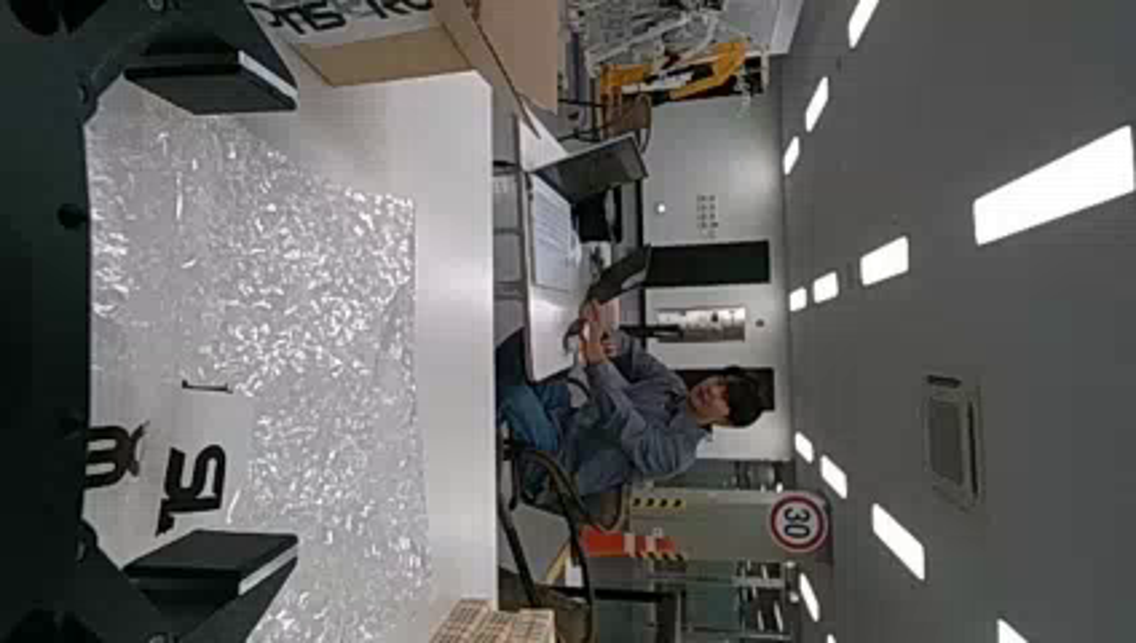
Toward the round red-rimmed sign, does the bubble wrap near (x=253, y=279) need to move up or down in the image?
Down.

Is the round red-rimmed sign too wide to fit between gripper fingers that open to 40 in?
No.

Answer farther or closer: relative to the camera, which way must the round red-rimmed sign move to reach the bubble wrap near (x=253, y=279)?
Closer.

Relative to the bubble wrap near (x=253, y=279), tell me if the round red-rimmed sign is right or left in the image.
Right.

